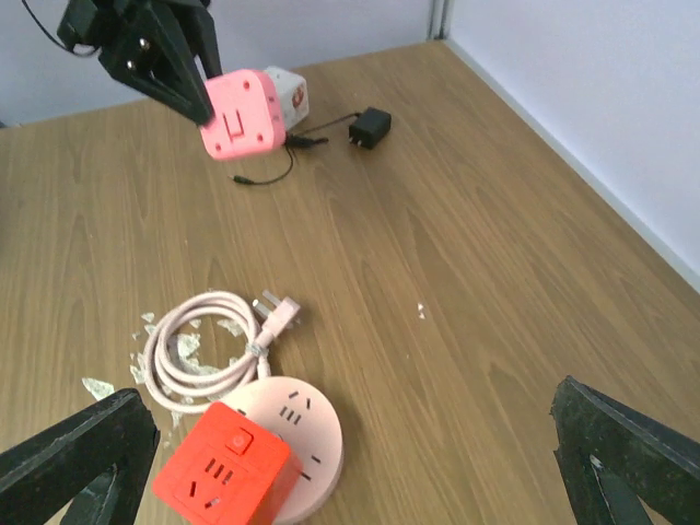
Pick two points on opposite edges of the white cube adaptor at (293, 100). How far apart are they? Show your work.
Actual size ≈ 6.7 cm
Endpoints: (282, 69), (301, 120)
Size in pixels = √((301 - 282)² + (120 - 69)²) = 54 px
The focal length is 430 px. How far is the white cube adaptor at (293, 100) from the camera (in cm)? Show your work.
Depth = focal length · actual size / size in pixels = 430 · 6.7 / 54 = 53.4 cm
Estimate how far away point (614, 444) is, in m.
0.071
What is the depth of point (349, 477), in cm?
31.9
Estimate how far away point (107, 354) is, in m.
0.379
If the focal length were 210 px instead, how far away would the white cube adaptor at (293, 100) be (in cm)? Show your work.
Depth = focal length · actual size / size in pixels = 210 · 6.7 / 54 = 26.1 cm
